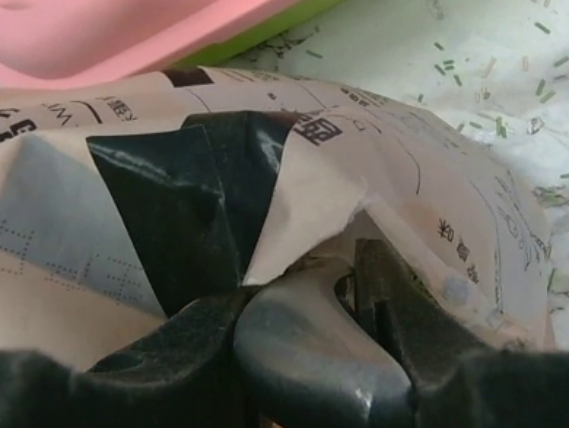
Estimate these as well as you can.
**Question:** Going by depth from the camera, is pixel 183,336 the nearer one relative to pixel 245,265?
A) Yes
B) No
**Answer:** A)

**Question:** Say whether pixel 324,164 sits closer to the lens than pixel 152,57 does.
A) No
B) Yes
**Answer:** B)

**Question:** Find the difference in distance from the camera, pixel 200,56 versus pixel 140,86.
A) 2 inches
B) 5 inches
**Answer:** B)

**Question:** Is pixel 196,287 more than 2.7 inches from where the picture was taken?
A) Yes
B) No
**Answer:** A)

**Question:** Taking depth into account, what's the distance between pixel 196,287 and pixel 200,56?
A) 7 inches
B) 13 inches
**Answer:** A)

**Question:** What's the length of the vector from pixel 152,57 to pixel 324,164?
A) 33 inches
B) 11 inches
C) 19 inches
D) 7 inches
**Answer:** D)

